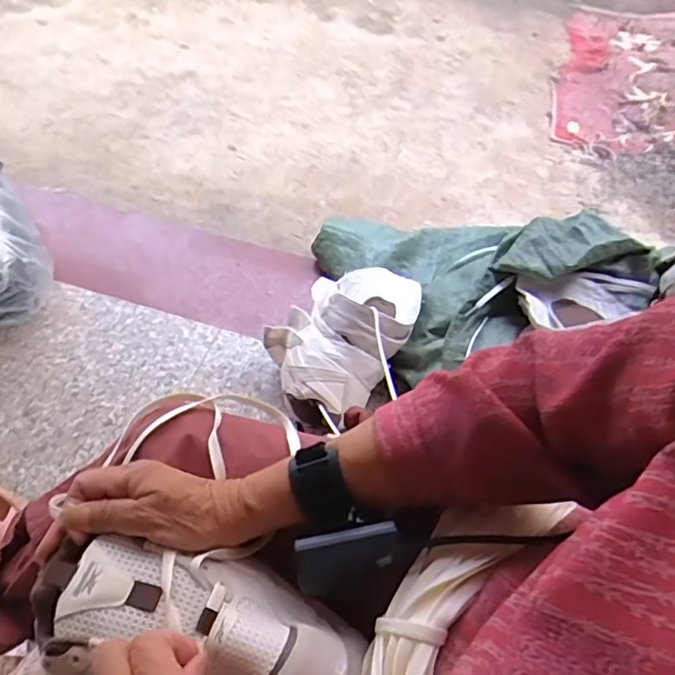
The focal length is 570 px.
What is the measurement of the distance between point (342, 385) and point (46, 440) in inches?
19.56

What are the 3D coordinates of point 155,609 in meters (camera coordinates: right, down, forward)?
(-0.112, 0.166, 0.331)

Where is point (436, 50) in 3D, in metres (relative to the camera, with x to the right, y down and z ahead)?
(0.346, -1.002, 2.118)

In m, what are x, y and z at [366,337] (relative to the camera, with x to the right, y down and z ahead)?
(0.042, 0.003, 0.876)

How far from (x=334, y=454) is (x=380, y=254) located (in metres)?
0.789

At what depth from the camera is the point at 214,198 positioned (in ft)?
4.399

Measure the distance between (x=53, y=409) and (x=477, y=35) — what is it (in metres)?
2.080

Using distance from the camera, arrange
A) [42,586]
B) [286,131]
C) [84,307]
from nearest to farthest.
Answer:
1. [42,586]
2. [84,307]
3. [286,131]

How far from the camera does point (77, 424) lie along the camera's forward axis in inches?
36.24

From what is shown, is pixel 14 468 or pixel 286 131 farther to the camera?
pixel 286 131

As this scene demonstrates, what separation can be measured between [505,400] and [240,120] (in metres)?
1.493

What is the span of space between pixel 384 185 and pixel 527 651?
1335 millimetres

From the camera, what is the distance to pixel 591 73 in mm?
2046

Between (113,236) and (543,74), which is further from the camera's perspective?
(543,74)

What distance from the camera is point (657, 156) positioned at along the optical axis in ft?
5.540

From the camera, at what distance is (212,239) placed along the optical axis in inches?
48.05

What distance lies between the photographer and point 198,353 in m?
1.013

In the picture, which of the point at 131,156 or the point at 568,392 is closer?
the point at 568,392

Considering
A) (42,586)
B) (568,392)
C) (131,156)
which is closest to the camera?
(568,392)

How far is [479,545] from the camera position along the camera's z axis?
1.166 feet

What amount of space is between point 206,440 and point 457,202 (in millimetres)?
1112

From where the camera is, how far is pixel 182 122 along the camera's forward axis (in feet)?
5.247

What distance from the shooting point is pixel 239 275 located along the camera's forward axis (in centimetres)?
113.2
